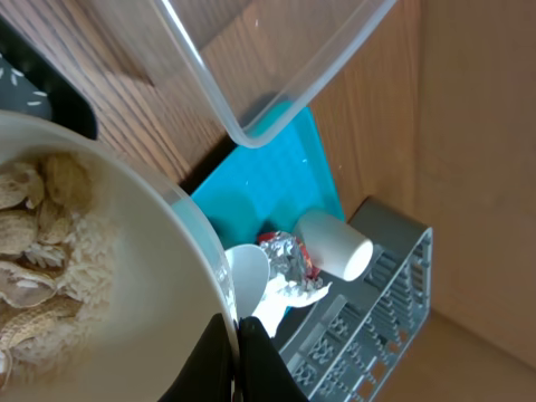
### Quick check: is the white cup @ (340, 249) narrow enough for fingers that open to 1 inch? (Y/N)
N.

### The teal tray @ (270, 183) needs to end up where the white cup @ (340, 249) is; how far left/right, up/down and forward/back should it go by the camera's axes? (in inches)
Right by 3.3 inches; down by 3.0 inches; forward by 1.4 inches.

